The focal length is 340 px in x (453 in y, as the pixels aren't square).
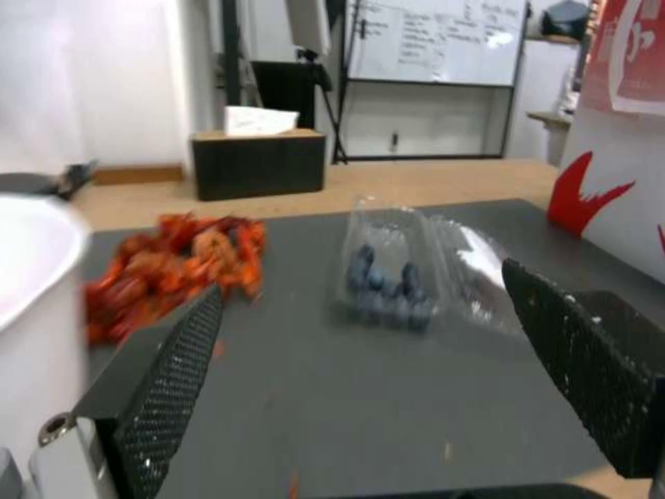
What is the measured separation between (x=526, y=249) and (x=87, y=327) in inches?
19.96

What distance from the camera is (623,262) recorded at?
43.5 cm

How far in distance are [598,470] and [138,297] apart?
0.374 metres

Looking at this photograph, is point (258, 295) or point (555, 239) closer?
point (258, 295)

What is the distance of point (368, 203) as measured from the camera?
587mm

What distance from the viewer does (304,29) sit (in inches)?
51.48

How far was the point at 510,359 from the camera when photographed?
0.293 metres

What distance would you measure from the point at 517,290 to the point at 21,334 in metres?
0.221

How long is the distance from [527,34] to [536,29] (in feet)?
0.456

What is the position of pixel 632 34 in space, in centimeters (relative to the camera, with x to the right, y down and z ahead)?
(35.7, -19.4, 39.6)

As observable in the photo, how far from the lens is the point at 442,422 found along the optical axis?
24.3cm

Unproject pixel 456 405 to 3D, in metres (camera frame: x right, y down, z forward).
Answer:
(0.095, 0.087, 0.254)

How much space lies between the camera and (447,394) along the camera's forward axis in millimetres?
262

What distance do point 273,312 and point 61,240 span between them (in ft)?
0.580

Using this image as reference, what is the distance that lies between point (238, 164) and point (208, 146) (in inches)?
1.99

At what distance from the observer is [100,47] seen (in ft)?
1.902

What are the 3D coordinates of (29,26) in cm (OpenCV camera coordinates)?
(-50.1, -28.1, 55.5)

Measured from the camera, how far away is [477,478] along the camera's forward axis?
0.693 feet

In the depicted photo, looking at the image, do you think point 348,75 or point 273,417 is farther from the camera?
point 348,75

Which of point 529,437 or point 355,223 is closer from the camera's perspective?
point 529,437

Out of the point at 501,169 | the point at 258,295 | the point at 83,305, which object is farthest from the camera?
the point at 501,169

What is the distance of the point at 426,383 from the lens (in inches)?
10.64

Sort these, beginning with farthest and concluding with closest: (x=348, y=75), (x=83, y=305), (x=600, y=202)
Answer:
(x=348, y=75) → (x=600, y=202) → (x=83, y=305)
